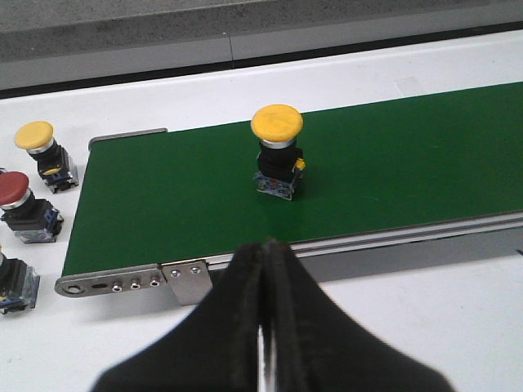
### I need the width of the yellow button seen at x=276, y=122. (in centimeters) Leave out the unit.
3.8

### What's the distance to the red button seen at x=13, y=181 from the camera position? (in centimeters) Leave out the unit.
36.4

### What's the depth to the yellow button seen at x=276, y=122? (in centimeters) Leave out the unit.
29.1

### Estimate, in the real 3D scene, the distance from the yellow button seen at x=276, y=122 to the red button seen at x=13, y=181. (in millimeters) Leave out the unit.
249

